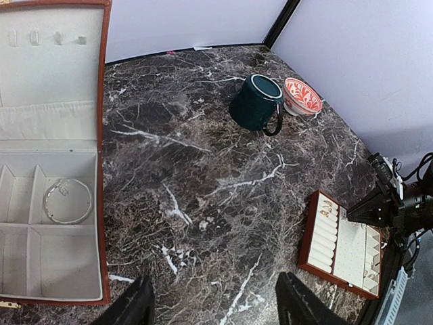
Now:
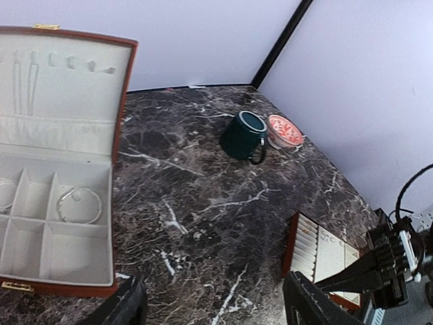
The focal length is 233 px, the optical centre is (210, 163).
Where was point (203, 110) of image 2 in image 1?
[210, 73]
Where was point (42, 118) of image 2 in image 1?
[14, 108]
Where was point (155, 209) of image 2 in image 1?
[154, 196]
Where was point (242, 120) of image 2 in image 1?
[254, 85]
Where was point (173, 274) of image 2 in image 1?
[176, 273]
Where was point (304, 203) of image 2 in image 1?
[324, 179]
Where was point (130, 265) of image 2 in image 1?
[126, 265]
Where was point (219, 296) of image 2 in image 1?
[228, 295]
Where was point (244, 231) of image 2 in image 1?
[257, 216]
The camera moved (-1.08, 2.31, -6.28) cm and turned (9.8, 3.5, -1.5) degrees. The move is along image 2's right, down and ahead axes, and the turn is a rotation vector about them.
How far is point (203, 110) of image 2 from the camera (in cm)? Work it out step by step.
Same point in image 1: (210, 73)
Lens distortion: small
With the camera's turn undone = (210, 73) rotated by (-9.8, -3.5, 1.5) degrees = (198, 116)
Shift in y = 116 - 110 = 6 px, too small to triangulate
Depth ≈ 61.7 cm
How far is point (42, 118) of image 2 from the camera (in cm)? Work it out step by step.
Same point in image 1: (14, 108)
Lens distortion: too large to triangulate
Depth ≈ 25.2 cm
